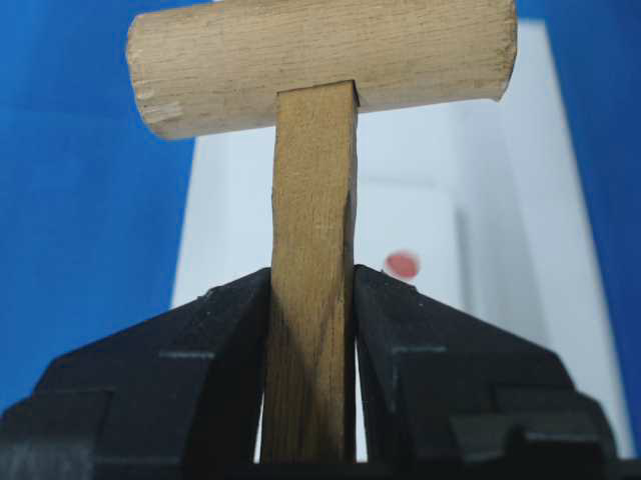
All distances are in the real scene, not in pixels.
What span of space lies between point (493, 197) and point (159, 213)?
0.186 meters

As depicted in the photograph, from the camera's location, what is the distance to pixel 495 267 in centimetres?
34.8

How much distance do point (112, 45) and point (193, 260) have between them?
0.166 m

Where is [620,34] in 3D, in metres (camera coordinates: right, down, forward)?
(0.211, -0.150, 0.451)

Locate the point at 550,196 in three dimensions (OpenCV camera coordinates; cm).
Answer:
(13.5, -3.1, 37.5)

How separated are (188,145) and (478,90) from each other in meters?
0.246

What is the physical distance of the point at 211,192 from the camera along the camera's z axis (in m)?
0.357

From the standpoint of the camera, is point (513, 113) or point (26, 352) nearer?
point (26, 352)

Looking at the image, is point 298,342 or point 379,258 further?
point 379,258

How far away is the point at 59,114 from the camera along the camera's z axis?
37.7 centimetres

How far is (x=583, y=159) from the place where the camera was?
392mm

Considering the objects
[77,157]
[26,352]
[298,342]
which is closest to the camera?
[298,342]

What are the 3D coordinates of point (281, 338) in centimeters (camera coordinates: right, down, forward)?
(-0.7, 1.9, 13.8)

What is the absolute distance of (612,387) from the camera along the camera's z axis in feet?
1.050

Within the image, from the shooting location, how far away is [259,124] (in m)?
0.162

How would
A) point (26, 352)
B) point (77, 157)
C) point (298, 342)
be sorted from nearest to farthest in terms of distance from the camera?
point (298, 342)
point (26, 352)
point (77, 157)

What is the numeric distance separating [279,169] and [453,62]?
0.047 meters

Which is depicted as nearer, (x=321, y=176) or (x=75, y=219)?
(x=321, y=176)

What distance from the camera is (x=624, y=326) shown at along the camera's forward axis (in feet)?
1.107

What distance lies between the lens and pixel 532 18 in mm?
452

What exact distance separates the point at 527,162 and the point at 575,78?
8.5 centimetres

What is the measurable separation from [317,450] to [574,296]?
25.4cm

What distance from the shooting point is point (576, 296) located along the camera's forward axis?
0.344 metres
